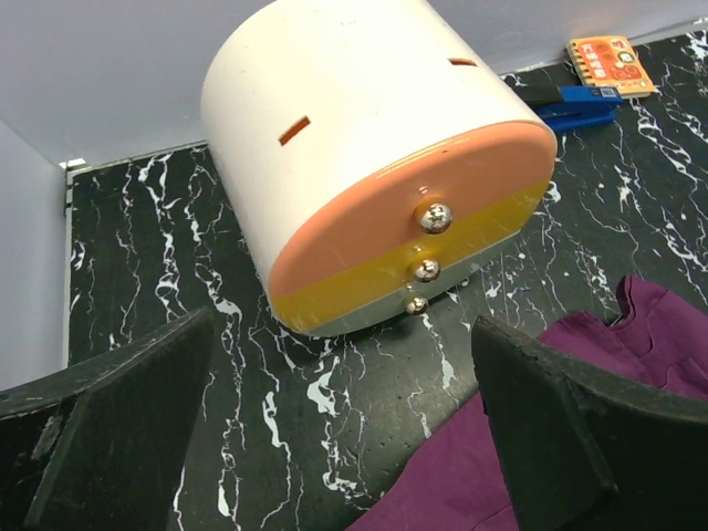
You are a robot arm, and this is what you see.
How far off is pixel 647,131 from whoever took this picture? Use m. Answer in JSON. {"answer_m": 0.525}
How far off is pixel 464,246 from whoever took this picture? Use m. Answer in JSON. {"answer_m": 0.344}
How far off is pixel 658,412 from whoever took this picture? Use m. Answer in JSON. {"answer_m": 0.066}
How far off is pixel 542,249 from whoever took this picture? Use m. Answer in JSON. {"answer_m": 0.471}
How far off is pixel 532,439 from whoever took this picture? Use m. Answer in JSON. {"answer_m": 0.100}
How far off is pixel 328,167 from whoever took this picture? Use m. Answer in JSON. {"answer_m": 0.235}
